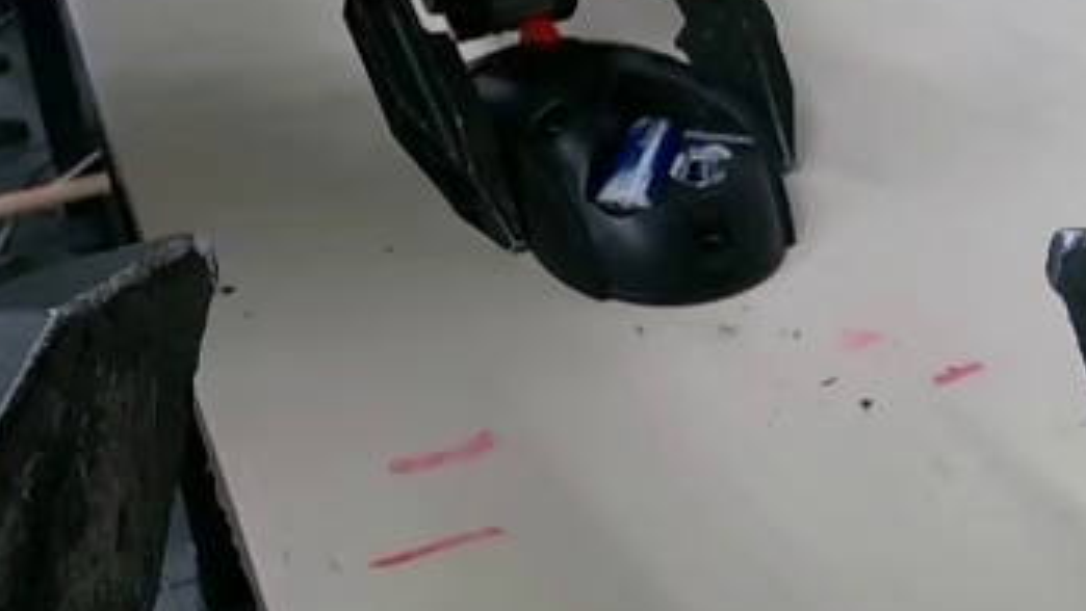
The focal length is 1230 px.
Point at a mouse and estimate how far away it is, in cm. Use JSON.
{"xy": [647, 179], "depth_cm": 26.5}
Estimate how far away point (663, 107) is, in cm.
28.3
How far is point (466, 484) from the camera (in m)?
0.212
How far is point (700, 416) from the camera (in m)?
0.225
